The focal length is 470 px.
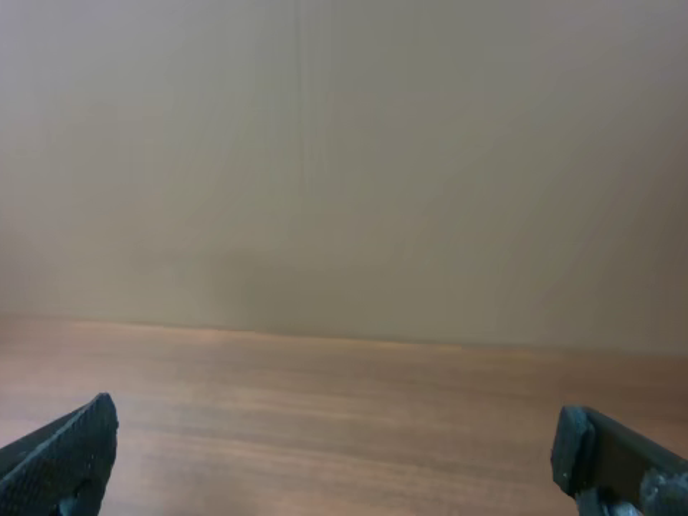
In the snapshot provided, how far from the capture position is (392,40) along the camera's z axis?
0.55 metres

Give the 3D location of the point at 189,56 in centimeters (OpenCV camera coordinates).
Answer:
(-20.3, -26.6, 60.9)

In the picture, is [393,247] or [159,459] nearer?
[159,459]

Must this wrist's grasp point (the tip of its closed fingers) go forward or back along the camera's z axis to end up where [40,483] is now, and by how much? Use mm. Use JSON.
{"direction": "back", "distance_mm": 24}

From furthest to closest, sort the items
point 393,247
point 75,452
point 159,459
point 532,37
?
point 393,247
point 532,37
point 159,459
point 75,452

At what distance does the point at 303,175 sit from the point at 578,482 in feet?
1.87

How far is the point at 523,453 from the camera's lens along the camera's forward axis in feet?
1.48

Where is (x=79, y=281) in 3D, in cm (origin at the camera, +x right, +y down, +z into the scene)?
(-44.6, 4.0, 77.9)

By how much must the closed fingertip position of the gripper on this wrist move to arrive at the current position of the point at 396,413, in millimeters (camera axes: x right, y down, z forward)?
(59, 140, 426)

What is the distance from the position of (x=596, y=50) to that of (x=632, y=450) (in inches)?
21.77

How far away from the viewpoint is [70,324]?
79.1 centimetres

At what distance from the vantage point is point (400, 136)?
0.58 meters

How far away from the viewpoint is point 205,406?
0.55m

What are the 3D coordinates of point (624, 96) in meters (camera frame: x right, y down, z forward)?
(0.311, -0.179, 0.512)

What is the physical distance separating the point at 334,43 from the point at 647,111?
1.198ft

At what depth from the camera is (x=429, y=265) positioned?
2.063 feet

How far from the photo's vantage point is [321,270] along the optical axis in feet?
2.19

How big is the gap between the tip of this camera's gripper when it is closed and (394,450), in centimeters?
40.9

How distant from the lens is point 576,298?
0.60m

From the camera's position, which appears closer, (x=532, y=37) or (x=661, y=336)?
(x=532, y=37)

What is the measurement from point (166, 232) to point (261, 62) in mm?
292

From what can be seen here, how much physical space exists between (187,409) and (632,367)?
54.7 cm

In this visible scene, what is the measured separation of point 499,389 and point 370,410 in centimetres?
15.7

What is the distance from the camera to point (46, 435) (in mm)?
75

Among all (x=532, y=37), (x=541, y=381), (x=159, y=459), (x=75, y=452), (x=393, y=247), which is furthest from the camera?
(x=393, y=247)

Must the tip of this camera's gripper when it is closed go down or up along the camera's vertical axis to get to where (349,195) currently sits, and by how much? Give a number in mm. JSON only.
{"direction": "up", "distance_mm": 118}

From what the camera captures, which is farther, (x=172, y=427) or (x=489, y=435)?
(x=172, y=427)
